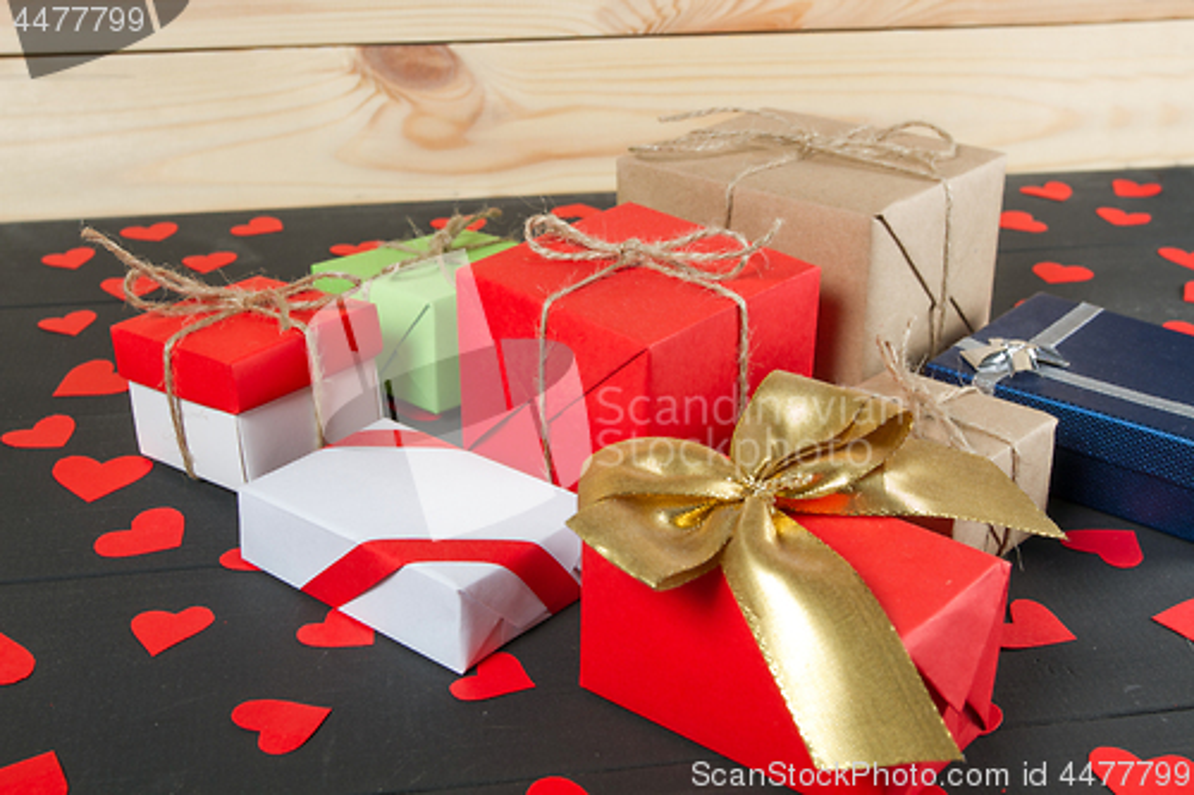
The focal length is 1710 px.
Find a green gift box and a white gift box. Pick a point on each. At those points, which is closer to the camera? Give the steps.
Green gift box: pixel (416, 313), depth ≈ 66.0 cm
White gift box: pixel (414, 514), depth ≈ 56.6 cm
Compare the depths: 56.6 < 66.0
Closer to the camera: white gift box
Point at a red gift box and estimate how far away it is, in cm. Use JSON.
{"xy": [739, 688], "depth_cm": 49.0}
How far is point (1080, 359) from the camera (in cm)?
63.6
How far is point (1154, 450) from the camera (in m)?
0.590
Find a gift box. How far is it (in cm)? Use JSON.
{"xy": [844, 220], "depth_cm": 62.6}
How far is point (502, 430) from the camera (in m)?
0.624
